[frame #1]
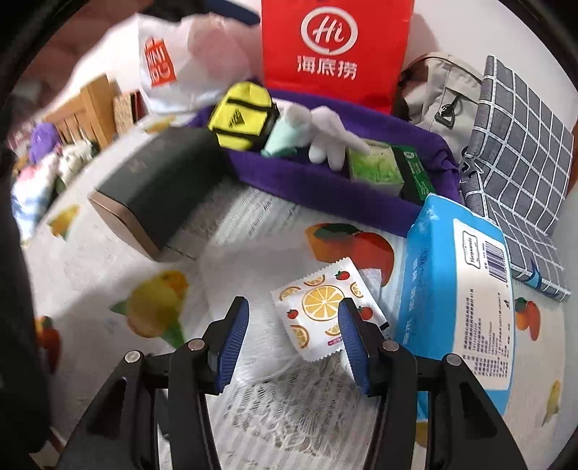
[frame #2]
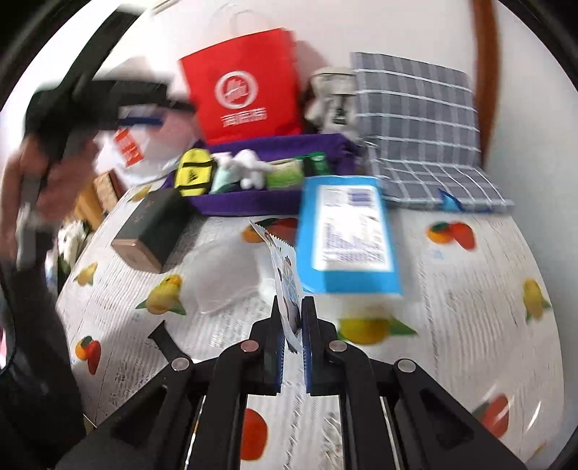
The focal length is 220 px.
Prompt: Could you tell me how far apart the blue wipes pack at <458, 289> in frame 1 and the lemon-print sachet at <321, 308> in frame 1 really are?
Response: 8.8 centimeters

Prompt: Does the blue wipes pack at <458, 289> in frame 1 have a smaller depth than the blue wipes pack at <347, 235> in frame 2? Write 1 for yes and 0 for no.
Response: 1

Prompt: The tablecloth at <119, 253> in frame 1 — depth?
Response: 17.1 centimeters

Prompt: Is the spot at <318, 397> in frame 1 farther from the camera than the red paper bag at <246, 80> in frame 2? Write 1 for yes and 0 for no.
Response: 0

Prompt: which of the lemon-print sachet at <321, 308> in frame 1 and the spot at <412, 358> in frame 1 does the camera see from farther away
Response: The lemon-print sachet at <321, 308> in frame 1

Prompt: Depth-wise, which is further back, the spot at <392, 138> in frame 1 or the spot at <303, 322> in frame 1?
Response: The spot at <392, 138> in frame 1

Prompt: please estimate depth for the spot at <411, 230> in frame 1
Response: 17.5 centimeters

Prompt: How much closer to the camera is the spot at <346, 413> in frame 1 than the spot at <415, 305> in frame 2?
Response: 8.5 centimeters

